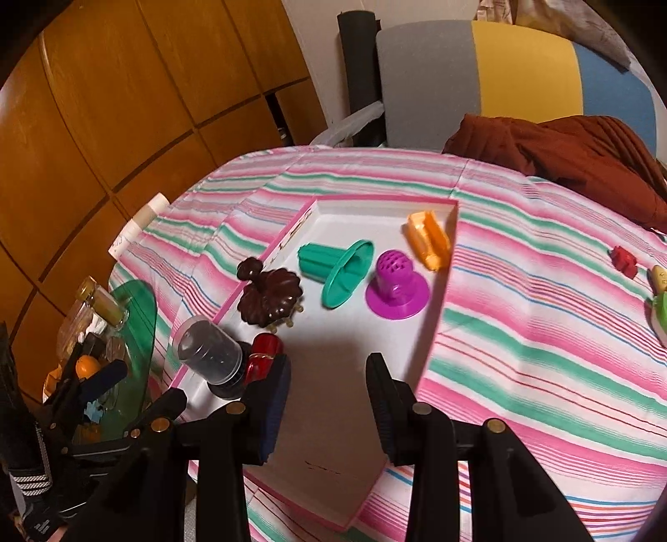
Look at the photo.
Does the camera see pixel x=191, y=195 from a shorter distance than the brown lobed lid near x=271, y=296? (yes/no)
No
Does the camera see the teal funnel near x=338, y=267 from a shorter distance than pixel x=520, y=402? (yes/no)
No
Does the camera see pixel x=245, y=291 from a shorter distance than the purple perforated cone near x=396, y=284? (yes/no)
No
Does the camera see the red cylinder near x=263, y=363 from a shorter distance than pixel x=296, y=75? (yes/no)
Yes
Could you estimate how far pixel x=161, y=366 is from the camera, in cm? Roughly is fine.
25cm
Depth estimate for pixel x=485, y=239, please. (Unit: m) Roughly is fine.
0.23m
